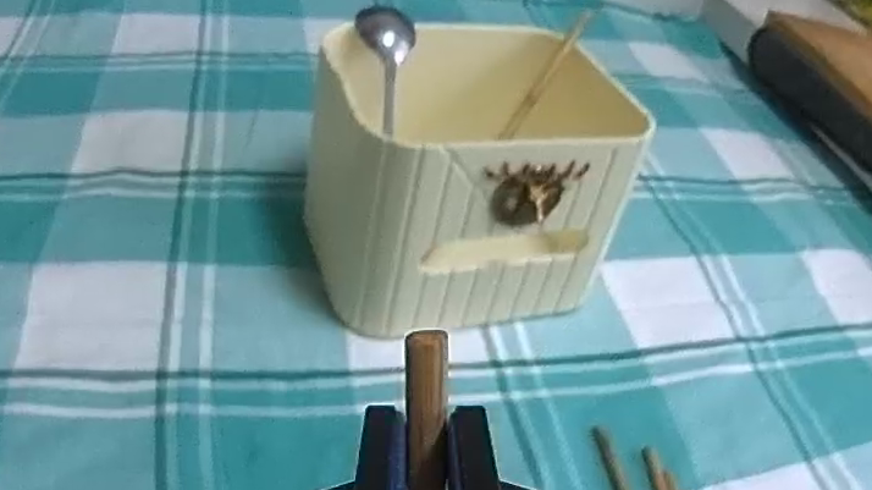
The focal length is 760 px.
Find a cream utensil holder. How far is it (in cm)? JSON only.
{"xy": [440, 225], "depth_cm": 35.5}
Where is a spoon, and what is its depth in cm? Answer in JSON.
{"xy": [386, 32], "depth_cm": 40.8}
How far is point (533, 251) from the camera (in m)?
0.390
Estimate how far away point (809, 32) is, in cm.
71.8
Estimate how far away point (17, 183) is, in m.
0.443
